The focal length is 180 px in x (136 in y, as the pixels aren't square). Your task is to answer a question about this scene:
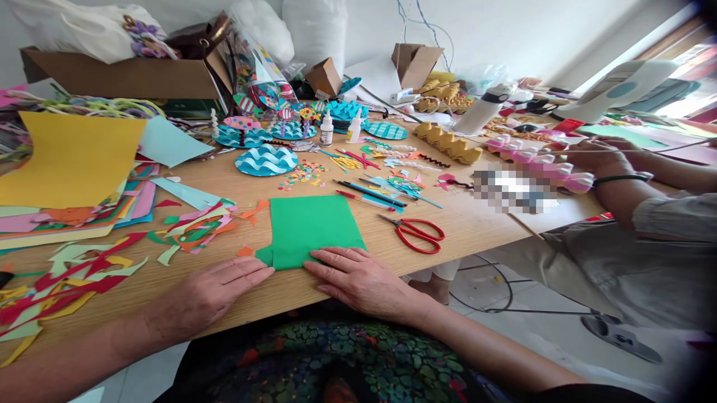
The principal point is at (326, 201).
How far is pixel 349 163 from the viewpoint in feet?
1.424

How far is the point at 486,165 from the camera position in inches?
18.11

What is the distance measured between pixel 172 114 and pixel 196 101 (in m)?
0.089

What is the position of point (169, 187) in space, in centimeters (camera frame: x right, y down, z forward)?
(-29.8, -3.4, 33.2)

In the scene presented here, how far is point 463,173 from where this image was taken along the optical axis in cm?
44.5

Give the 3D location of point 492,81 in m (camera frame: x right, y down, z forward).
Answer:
(0.820, -0.785, 0.872)

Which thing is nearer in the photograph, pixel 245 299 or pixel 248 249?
pixel 245 299

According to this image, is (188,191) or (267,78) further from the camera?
(267,78)

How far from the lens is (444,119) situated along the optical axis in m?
0.690

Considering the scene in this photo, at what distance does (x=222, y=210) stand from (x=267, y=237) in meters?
0.103

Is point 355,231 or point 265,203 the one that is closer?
point 355,231

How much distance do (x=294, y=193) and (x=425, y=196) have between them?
27.5cm

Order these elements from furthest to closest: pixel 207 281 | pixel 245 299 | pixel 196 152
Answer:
pixel 196 152 → pixel 245 299 → pixel 207 281

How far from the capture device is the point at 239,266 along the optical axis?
0.655ft

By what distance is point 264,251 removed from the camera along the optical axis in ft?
0.852

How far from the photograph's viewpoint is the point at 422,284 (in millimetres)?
842

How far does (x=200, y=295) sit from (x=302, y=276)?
4.54 inches

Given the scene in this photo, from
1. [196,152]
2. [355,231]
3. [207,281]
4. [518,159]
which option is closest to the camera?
[207,281]

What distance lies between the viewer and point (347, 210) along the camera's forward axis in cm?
32.7

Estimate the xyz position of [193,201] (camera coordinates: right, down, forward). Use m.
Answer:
(-0.240, 0.001, 0.314)

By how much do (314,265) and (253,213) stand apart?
160 millimetres

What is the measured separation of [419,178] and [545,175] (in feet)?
1.508

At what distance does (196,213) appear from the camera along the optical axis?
29.5 centimetres
